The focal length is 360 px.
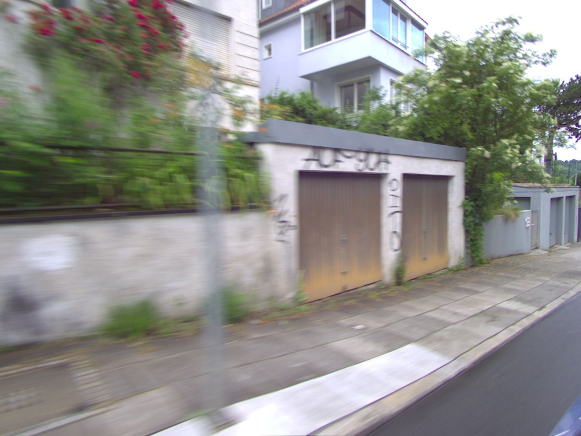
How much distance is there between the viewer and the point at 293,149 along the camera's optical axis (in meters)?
5.15

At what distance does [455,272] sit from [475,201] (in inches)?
74.0

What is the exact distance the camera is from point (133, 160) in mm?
4307

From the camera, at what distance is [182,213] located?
4.21 m

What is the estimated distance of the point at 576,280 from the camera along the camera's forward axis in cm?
748

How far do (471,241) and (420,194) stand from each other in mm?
2522

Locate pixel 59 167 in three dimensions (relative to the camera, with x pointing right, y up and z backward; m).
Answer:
(-2.27, 0.48, -3.63)

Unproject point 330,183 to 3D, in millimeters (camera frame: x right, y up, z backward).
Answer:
(666, 537, -5840)

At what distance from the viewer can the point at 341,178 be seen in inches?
236

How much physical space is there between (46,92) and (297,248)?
11.3ft

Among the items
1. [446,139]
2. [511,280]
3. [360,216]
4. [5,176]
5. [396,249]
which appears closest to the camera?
[5,176]

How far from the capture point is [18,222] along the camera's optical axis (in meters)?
3.22

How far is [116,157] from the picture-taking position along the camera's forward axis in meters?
4.13

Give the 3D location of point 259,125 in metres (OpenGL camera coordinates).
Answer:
(-0.44, 1.25, -5.10)

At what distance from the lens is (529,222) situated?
1240 cm

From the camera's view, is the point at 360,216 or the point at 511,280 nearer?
the point at 360,216

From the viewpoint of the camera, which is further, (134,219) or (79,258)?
(134,219)

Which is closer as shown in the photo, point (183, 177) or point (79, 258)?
point (79, 258)

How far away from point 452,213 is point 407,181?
210 cm

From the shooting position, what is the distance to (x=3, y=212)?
3.39 metres

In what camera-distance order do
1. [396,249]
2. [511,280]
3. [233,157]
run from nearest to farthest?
[233,157]
[396,249]
[511,280]

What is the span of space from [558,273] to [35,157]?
1005 centimetres

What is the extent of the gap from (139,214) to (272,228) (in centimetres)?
177
